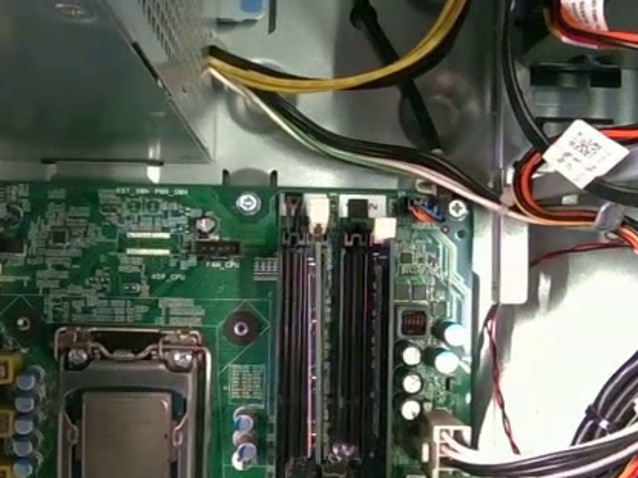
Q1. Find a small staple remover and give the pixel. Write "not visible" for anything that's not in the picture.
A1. not visible

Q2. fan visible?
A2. Nope.

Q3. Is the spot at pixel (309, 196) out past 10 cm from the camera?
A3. Yep.

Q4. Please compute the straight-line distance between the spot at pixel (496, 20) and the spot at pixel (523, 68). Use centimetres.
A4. 2.1 cm.

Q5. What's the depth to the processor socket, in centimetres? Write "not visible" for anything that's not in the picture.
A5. 19.8 cm.

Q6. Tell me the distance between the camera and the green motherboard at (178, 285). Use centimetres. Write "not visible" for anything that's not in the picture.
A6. 20.8 cm.

